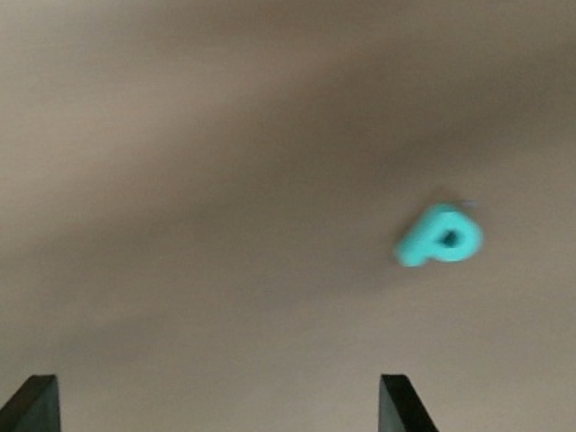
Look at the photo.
How far does the camera sit from the spot at pixel 310,347? No need to be exact. Spell it out.
twenty-seven centimetres

What is the true 3D distance from the spot at pixel 431,20 to the spot at pixel 485,123? No need to be exact. Spell it out.
five centimetres

Checking: how far is the spot at pixel 230,148 from my camera right now? No need to be exact. Spell it out.
twenty-two centimetres

What distance is the spot at pixel 492,133 from the camera at? No need to be exact. Spell it out.
twenty-three centimetres

depth of the spot at pixel 76,350 relative to the spot at pixel 431,20, how much more
No need to be exact. Spell it out.
five centimetres

how far away is the spot at pixel 492,133 from the spot at pixel 76,350
No need to be exact. Spell it out.
twenty-one centimetres

How far does the spot at pixel 485,123 lie from the point of view of this shot? No need to be exact. Spell it out.
twenty-three centimetres

